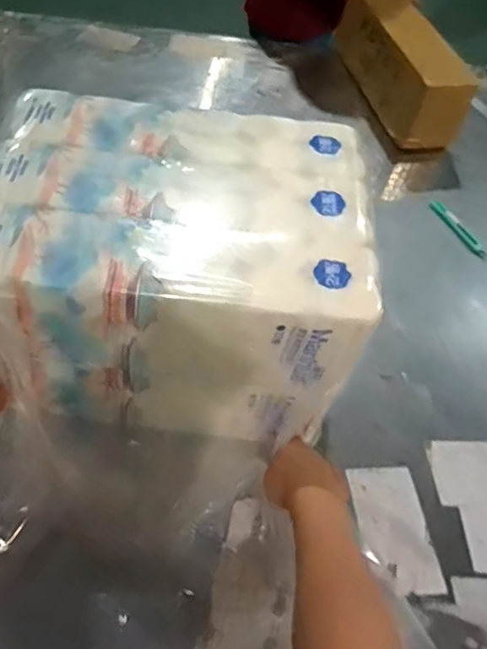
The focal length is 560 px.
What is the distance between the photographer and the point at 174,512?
59.4 centimetres

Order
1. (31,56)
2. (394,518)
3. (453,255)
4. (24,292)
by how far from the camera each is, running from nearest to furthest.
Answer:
(24,292)
(394,518)
(453,255)
(31,56)

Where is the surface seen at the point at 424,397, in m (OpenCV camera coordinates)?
(0.227, 0.088, 0.765)

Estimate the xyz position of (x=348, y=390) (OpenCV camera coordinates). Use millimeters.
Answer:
(131, 81, 758)

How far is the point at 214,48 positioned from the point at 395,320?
71.5 centimetres

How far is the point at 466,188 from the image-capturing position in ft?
3.39

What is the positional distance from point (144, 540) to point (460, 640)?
1.051ft

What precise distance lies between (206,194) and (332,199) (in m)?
0.12

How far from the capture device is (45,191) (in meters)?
0.51

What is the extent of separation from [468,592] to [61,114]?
66.3 cm

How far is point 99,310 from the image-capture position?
0.47m

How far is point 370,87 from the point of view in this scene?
1123 mm

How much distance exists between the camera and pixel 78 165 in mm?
533

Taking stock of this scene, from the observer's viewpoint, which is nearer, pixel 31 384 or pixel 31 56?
pixel 31 384

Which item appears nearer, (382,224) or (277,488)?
(277,488)

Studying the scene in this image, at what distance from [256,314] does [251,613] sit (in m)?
0.30

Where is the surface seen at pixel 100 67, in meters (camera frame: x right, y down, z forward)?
(-0.309, -0.557, 1.140)

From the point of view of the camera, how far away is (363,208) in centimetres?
56.5

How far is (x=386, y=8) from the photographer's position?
3.555 feet

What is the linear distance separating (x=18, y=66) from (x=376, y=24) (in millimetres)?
730

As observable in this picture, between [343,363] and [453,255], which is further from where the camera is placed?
[453,255]

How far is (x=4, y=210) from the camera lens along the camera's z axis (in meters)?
0.49

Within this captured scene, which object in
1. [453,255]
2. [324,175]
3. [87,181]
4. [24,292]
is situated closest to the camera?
[24,292]
